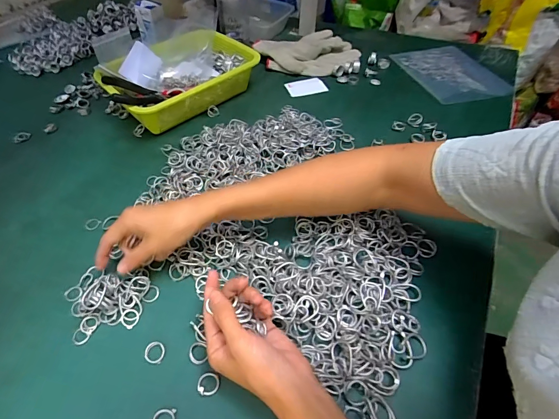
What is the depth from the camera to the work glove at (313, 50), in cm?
77.1
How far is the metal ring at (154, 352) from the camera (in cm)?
36.3
